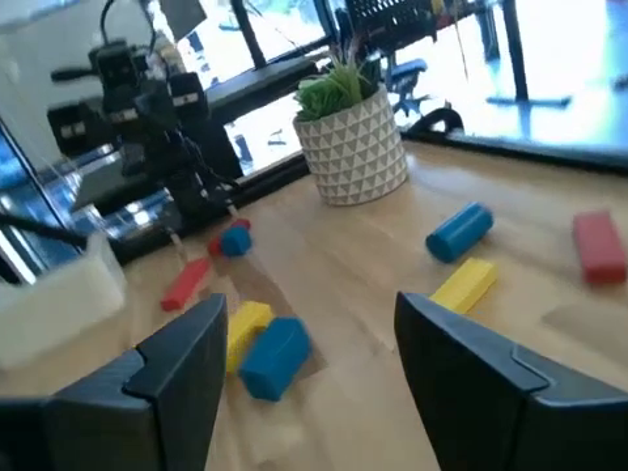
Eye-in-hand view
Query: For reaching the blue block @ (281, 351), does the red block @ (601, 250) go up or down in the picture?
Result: down
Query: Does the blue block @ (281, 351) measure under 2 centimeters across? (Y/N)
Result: N
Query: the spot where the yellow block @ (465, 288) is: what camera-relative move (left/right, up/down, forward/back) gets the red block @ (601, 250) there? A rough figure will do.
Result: left 9 centimeters; down 3 centimeters; forward 2 centimeters
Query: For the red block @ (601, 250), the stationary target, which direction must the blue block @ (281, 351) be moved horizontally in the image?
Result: right
